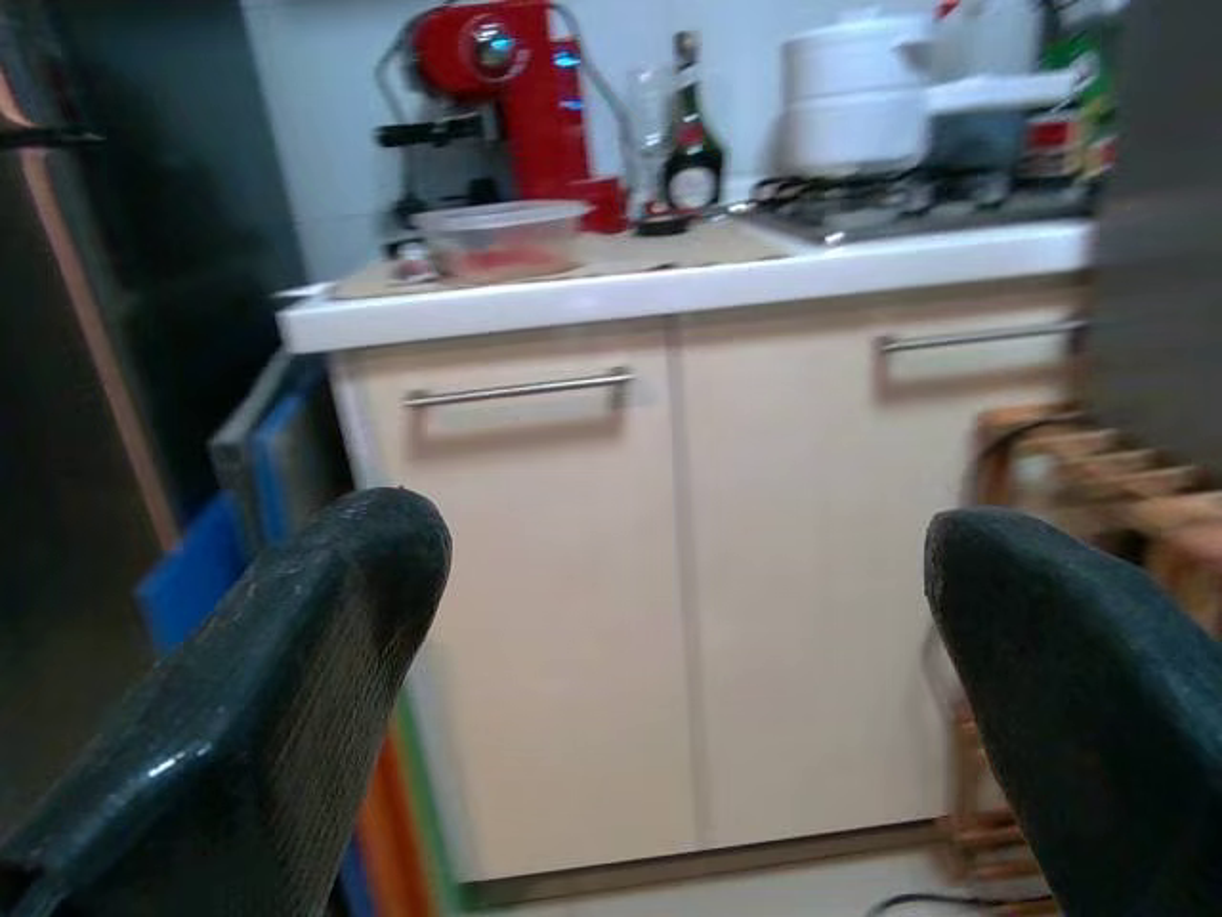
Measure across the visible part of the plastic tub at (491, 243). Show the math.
Physical size ≈ 13.4 cm
Edge pixels: (431, 250), (576, 234)
Size in pixels = √((576 - 431)² + (250 - 234)²) = 146 px
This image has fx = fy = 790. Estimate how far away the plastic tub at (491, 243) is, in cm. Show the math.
Depth = focal length · physical size / size in pixels = 790 · 13.4 / 146 = 72.5 cm
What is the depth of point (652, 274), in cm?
69.2
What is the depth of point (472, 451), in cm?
75.5
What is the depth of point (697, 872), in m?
1.04
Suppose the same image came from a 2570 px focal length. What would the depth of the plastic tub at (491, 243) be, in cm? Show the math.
Depth = focal length · physical size / size in pixels = 2570 · 13.4 / 146 = 235.9 cm
